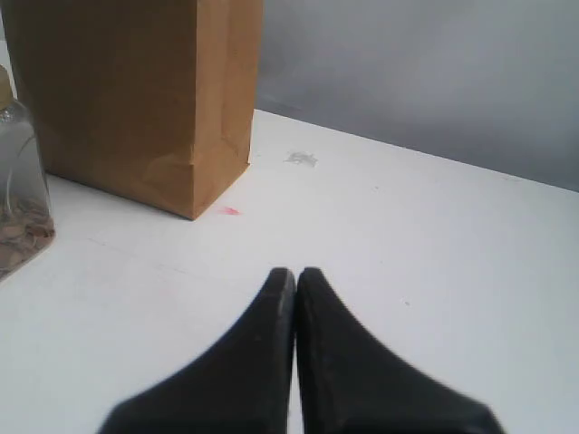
Depth comparison of the spot at [347, 130] and the spot at [255, 167]: the farther is the spot at [347, 130].
Depth comparison of the spot at [237, 51] and the spot at [282, 287]: the farther is the spot at [237, 51].
Depth comparison of the spot at [445, 226] and the spot at [200, 24]: the farther is the spot at [445, 226].
The real-world distance between the spot at [237, 51] and the spot at [282, 287] is approximately 38.5 cm.
The depth of the spot at [445, 328] is 40.5 cm.
